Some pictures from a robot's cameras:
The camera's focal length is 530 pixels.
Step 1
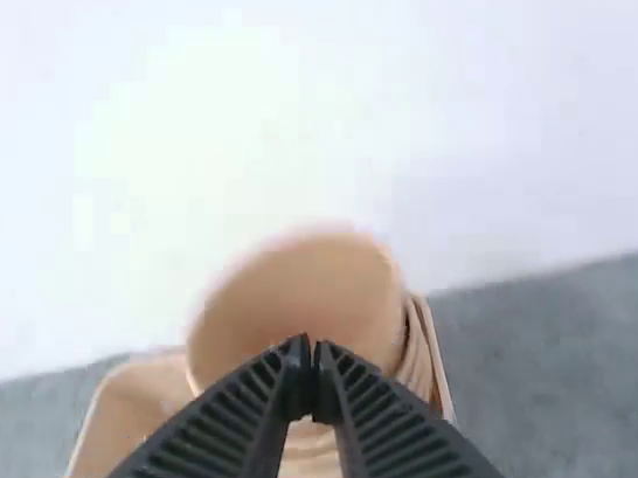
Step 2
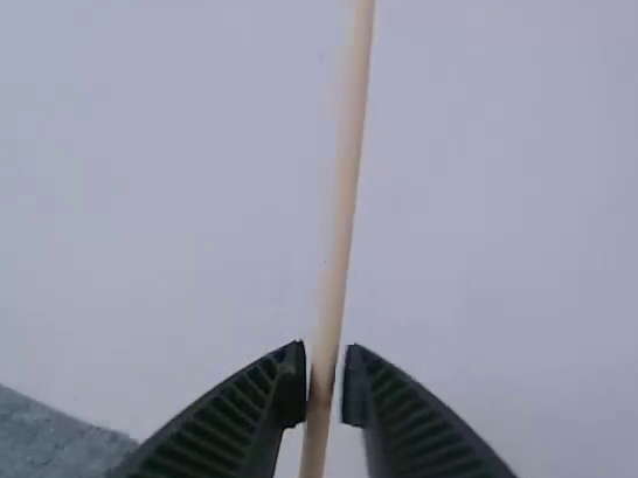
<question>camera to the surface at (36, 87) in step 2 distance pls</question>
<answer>about 0.37 m</answer>
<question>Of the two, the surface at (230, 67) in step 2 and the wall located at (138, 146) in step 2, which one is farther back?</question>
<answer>the wall located at (138, 146) in step 2</answer>
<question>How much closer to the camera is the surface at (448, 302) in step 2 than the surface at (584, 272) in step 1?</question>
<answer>0.06 m</answer>
